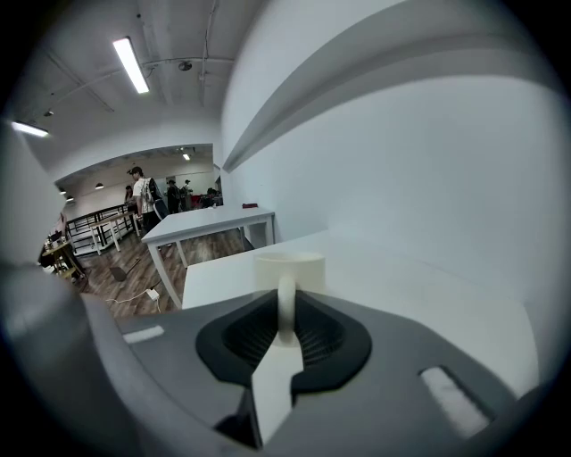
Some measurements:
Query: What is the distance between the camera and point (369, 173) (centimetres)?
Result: 40.5 centimetres
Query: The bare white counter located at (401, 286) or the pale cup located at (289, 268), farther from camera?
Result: the bare white counter
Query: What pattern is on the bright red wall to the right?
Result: The wall is plain white.
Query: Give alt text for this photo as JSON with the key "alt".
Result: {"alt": "Wide-angle view from a gripper at a pale cup on a white surface, with tables and people in the room behind"}
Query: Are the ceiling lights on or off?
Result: The ceiling lights are on.
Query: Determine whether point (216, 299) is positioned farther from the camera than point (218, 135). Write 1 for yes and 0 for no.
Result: 0
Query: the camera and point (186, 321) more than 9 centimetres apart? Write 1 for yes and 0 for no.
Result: 0
